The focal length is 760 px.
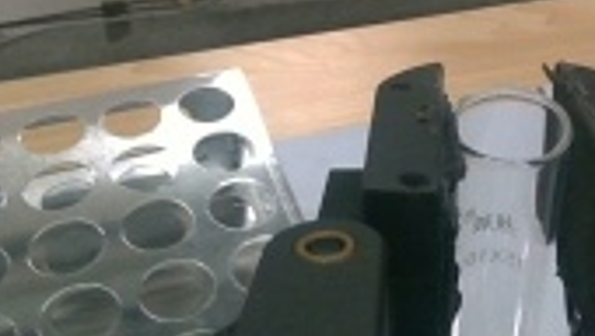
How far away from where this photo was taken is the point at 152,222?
0.727 ft

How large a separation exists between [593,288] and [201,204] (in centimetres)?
15.4

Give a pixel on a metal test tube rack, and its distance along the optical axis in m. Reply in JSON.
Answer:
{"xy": [82, 239], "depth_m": 0.218}

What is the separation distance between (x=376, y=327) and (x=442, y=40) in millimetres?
395

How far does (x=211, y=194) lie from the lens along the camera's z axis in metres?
0.229

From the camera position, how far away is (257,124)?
252mm

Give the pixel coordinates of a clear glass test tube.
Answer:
(495,278)

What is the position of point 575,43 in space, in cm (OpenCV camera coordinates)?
(16.9, -7.5, 43.8)

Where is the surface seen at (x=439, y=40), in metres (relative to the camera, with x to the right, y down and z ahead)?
(0.084, -0.076, 0.440)

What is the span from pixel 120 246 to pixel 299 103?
199 mm

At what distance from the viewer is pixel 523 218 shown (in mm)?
93

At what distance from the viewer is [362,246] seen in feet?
0.243

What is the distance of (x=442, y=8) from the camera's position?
1.634 meters

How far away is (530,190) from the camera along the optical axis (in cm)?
9.1

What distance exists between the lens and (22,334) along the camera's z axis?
0.197 metres
